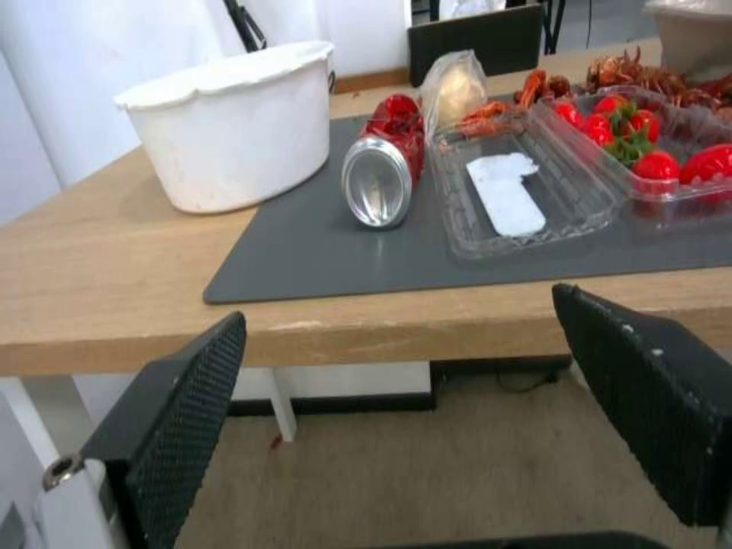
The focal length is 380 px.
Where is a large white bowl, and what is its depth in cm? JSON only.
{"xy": [235, 128], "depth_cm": 33.9}
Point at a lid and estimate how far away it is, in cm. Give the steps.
Pixel: (374, 176)
Edge pixels: (341, 181), (411, 181)
Size in the image = 411 - 341 = 70 px
Physical size ~ 5.4 cm
Depth = focal length * physical size / size in the image = 380 * 5.4 / 70 = 29.3 cm
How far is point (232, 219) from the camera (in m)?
0.371
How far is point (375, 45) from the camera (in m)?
0.756
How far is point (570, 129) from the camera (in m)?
0.308
